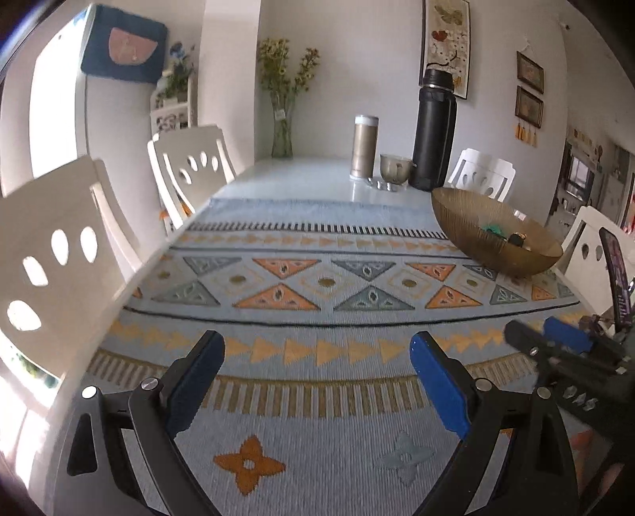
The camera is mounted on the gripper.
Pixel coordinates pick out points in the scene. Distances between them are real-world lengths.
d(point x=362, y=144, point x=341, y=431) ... 0.672 meters.
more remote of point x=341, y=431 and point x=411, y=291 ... Point x=411, y=291.
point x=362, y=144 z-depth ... 0.619 meters.
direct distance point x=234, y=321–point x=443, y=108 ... 0.699 meters.
